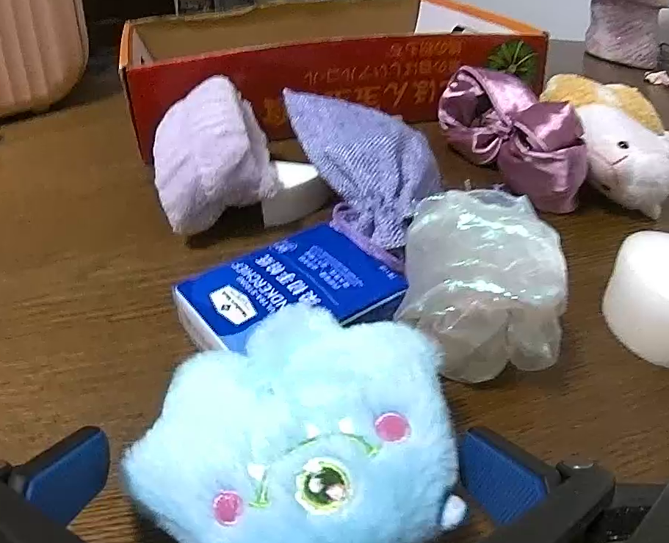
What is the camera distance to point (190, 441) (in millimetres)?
134

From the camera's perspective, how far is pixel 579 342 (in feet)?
0.700

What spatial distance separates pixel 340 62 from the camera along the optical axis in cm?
35.7

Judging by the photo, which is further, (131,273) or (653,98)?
(653,98)

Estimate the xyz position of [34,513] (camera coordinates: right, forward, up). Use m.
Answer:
(-0.047, 0.071, -0.038)

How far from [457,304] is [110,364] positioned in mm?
136

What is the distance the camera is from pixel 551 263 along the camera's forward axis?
172 mm

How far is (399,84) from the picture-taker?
1.253 feet

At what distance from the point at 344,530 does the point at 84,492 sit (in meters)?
0.063

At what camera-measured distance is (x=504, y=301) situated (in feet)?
0.532

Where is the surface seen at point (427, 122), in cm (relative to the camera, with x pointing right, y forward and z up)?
(7.2, 40.6, 11.3)

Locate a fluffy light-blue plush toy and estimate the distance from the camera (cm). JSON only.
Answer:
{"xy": [297, 453], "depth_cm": 12.8}

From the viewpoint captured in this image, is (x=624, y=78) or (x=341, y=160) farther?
(x=624, y=78)

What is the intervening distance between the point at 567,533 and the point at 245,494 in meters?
0.077

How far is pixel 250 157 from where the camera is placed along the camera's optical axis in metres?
0.257

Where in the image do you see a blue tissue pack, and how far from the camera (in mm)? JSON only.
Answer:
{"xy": [289, 277], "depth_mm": 204}

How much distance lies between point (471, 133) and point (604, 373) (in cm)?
18.7

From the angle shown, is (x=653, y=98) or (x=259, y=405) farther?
(x=653, y=98)

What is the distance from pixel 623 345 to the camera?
0.692 ft
